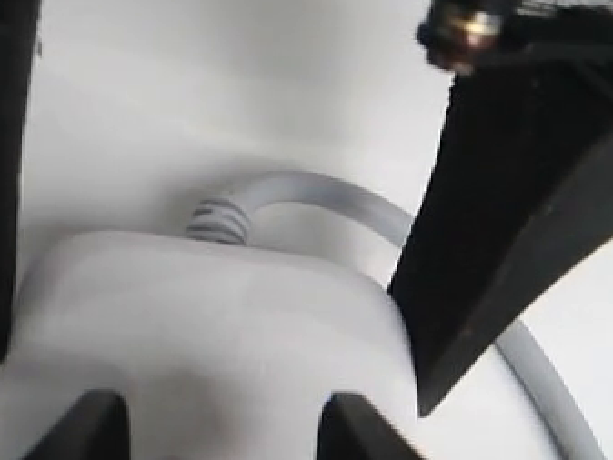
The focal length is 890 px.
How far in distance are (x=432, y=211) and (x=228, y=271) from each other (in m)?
0.038

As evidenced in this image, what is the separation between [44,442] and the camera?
0.096 metres

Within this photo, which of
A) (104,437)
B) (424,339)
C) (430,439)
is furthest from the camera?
(430,439)

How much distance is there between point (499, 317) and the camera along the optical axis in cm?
14.9

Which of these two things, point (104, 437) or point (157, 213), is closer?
point (104, 437)

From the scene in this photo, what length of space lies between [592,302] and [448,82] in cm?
6.2

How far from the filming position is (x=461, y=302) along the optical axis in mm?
149

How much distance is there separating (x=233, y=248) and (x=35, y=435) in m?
0.047

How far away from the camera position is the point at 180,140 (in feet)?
0.636

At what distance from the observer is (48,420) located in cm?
13.2

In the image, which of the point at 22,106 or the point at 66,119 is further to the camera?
the point at 66,119

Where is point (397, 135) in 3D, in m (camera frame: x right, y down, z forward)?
(0.021, -0.022, 0.214)

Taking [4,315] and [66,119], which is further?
[66,119]

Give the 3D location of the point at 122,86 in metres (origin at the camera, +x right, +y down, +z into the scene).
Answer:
(-0.040, -0.032, 0.194)

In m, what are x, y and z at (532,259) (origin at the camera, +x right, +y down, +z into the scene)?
(0.034, 0.004, 0.140)

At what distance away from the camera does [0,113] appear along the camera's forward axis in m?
0.106

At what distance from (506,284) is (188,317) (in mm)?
51

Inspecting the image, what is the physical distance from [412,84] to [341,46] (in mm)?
19

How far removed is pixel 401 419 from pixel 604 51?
68mm

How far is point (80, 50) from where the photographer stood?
0.638 ft

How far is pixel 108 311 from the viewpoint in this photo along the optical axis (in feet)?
0.468

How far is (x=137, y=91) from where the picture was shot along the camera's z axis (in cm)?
19.5

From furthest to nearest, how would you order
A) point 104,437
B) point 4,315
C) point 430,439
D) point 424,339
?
point 430,439, point 424,339, point 4,315, point 104,437
